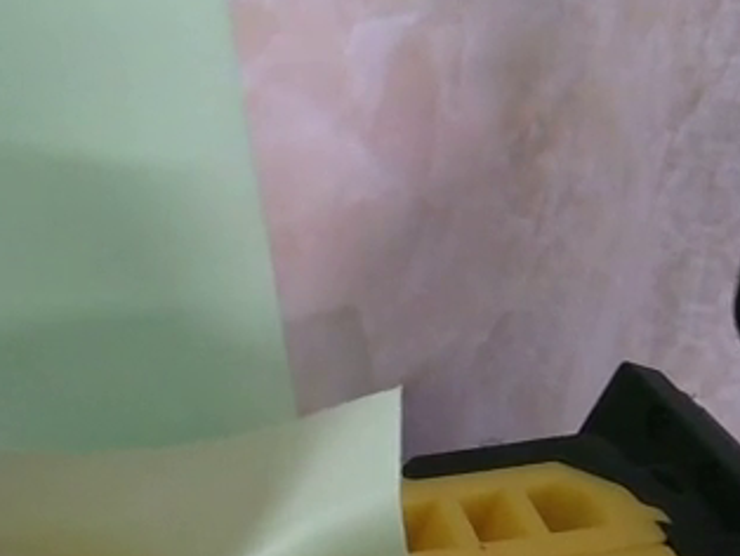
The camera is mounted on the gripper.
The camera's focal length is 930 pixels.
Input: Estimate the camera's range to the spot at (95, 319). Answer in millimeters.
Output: Somewhere near 107 millimeters.
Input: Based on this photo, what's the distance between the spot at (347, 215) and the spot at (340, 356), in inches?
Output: 0.9 inches or so.
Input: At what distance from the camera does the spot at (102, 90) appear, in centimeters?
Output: Maybe 10.3 centimeters.
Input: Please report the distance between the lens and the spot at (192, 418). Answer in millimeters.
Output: Roughly 125 millimeters from the viewpoint.
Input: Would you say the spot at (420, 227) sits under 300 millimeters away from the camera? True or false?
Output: true
